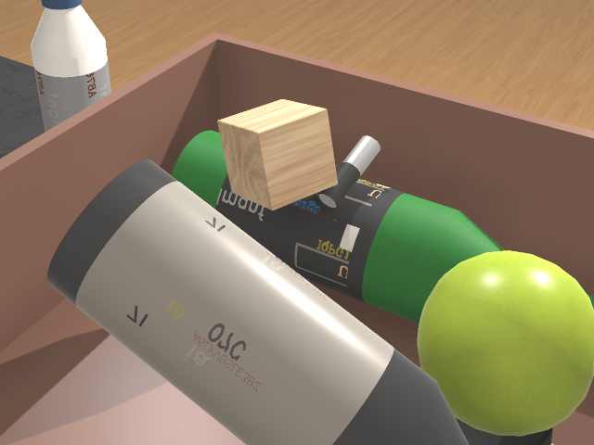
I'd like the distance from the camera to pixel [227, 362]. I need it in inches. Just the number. 11.0
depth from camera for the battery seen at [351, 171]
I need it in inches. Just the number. 18.8
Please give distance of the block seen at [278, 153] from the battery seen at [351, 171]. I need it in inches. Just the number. 2.3
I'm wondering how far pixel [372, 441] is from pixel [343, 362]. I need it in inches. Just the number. 1.2
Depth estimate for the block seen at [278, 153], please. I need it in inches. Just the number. 17.3
